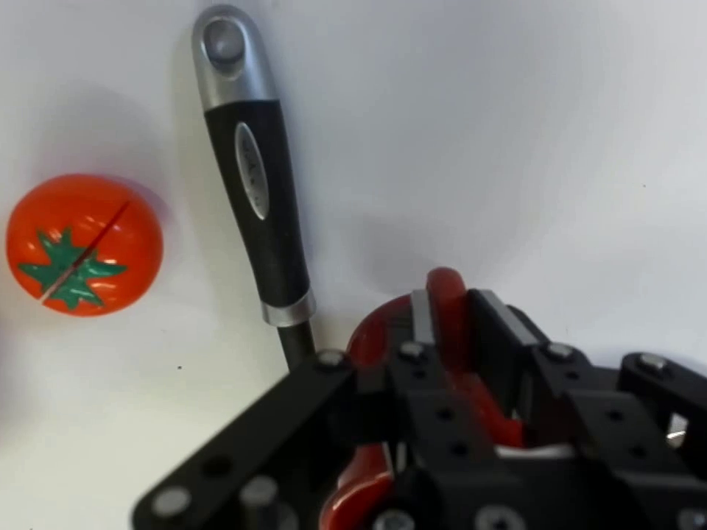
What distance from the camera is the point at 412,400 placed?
0.10 m

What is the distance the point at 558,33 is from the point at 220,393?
24.2 centimetres

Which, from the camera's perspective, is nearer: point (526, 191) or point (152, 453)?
point (526, 191)

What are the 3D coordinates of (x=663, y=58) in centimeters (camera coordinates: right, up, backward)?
(12.6, 8.4, -22.1)

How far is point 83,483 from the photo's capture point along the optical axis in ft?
1.09

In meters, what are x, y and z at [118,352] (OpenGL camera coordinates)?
(-0.122, -0.045, -0.280)

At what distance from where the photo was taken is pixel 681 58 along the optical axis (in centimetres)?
22.2

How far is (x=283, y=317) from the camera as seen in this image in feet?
0.77

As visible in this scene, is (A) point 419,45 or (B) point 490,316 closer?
(B) point 490,316

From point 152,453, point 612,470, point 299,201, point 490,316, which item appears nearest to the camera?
point 612,470

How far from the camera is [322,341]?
0.29 metres

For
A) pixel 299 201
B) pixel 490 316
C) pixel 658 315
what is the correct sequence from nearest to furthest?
pixel 490 316 < pixel 299 201 < pixel 658 315

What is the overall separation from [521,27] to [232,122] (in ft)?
0.39

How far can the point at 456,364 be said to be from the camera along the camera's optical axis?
16.9 centimetres

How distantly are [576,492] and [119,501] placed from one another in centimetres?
33.8

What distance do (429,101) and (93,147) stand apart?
14.0 centimetres

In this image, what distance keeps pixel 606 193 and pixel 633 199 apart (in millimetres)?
14

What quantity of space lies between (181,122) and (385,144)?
0.09 meters

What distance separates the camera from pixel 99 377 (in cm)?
28.9

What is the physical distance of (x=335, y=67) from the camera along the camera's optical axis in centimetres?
21.4

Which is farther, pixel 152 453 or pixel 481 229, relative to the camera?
pixel 152 453

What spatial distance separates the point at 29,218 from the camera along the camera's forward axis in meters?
0.20

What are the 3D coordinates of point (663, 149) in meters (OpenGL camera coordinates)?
(0.139, 0.052, -0.243)
